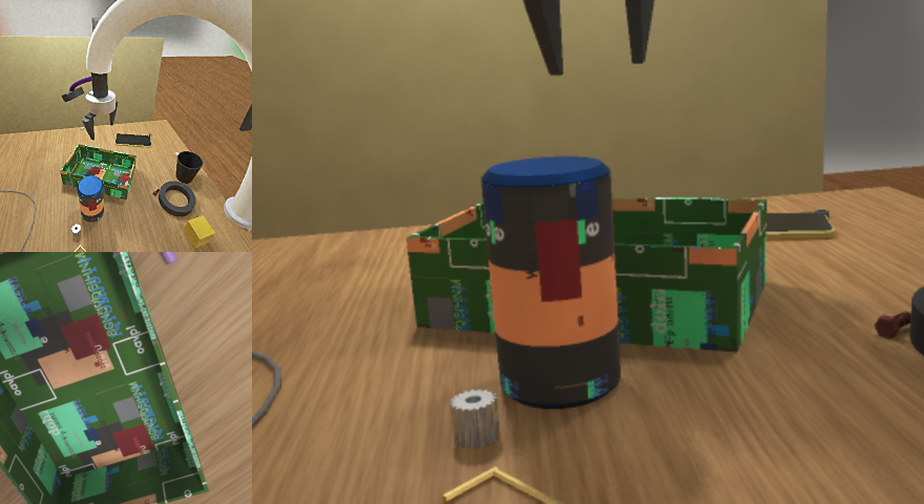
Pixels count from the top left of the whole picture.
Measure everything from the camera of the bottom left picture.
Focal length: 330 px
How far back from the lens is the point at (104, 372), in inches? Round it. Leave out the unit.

11

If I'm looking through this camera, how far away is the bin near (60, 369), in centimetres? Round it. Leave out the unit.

27

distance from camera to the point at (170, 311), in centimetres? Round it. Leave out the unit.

25

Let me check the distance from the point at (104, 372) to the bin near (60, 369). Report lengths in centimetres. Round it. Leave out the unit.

4

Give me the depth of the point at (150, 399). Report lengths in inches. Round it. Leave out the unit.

11

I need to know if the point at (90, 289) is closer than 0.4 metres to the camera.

Yes.

